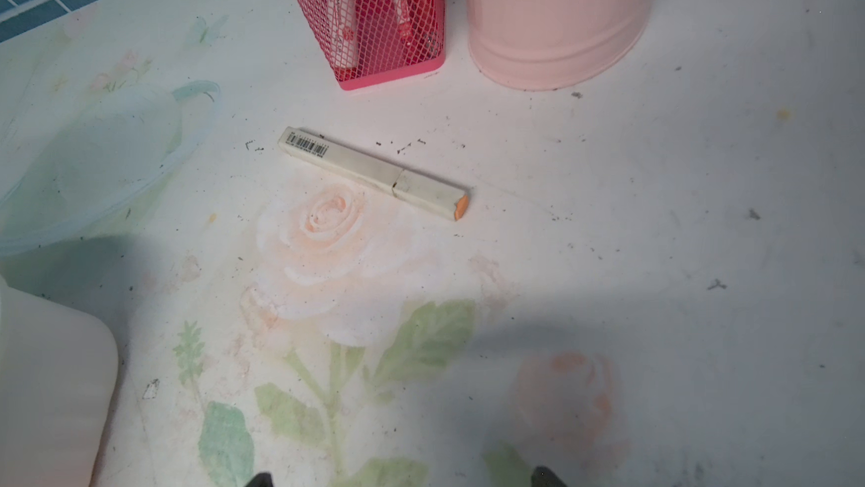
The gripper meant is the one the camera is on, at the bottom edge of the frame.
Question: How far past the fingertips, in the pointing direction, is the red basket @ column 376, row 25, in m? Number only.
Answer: 0.167

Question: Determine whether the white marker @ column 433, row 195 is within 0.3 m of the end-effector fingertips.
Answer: yep

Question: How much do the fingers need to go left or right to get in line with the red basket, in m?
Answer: 0.011 to the left

